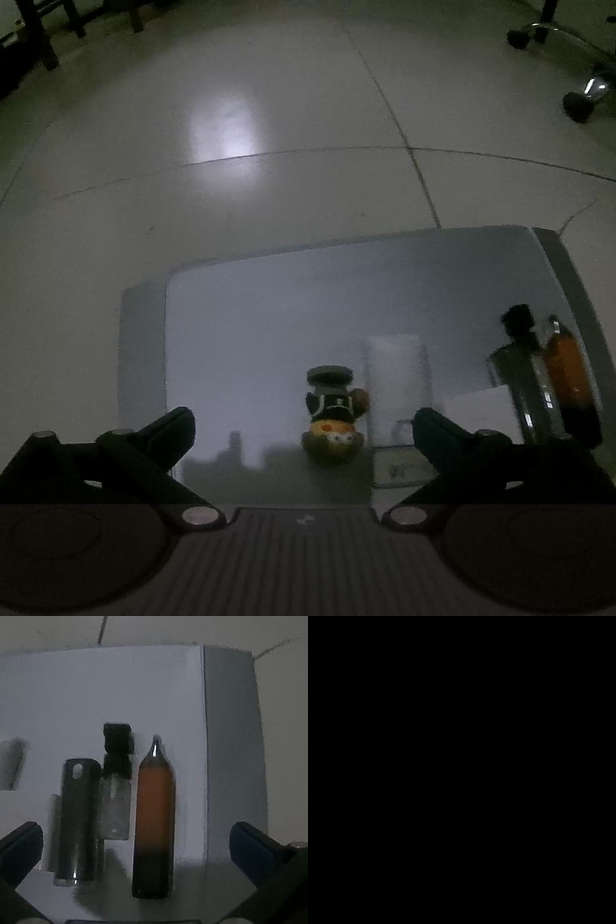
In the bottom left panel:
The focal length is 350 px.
the orange pointed bottle near <155, 817> width (real): 2.9 cm
